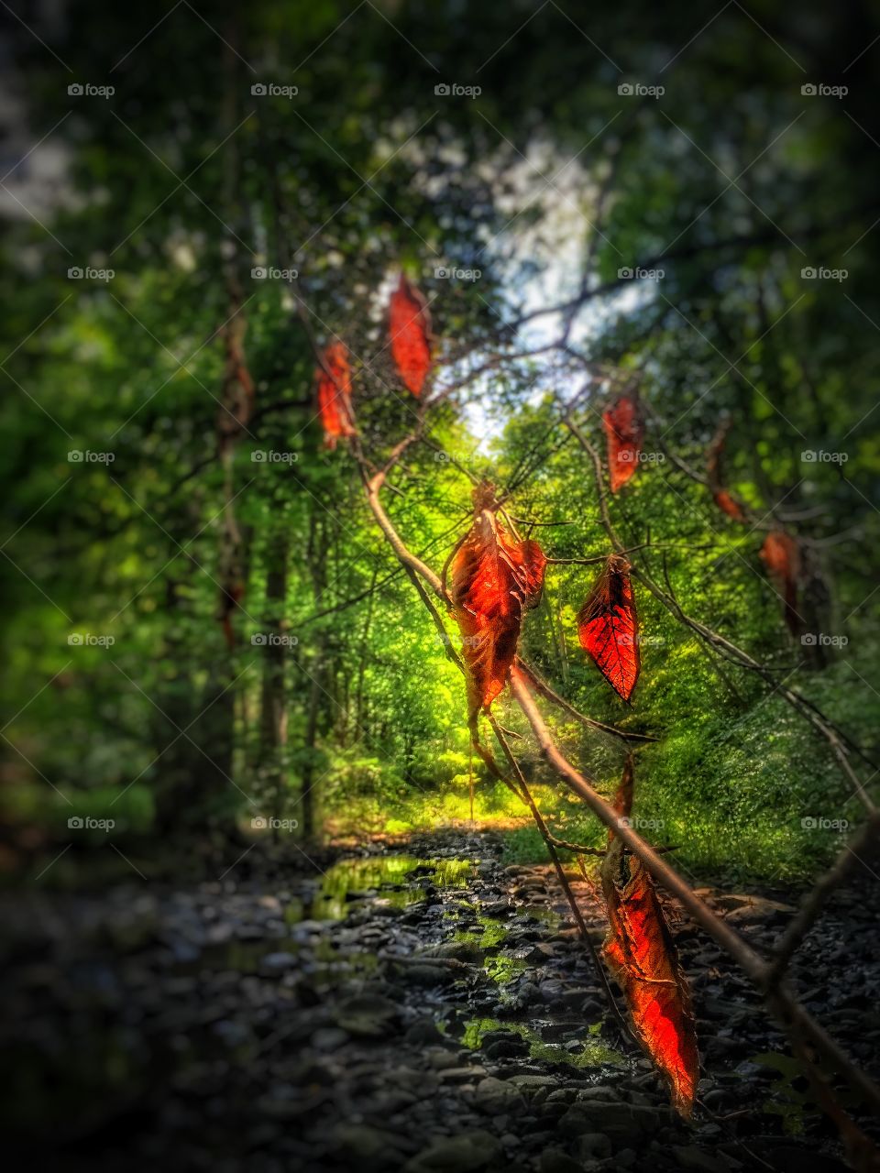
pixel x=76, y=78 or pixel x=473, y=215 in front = Pixel x=76, y=78.
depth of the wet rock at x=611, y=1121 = 4.5 feet.
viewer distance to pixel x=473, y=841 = 5.0 feet.
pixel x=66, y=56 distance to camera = 4.3 feet.
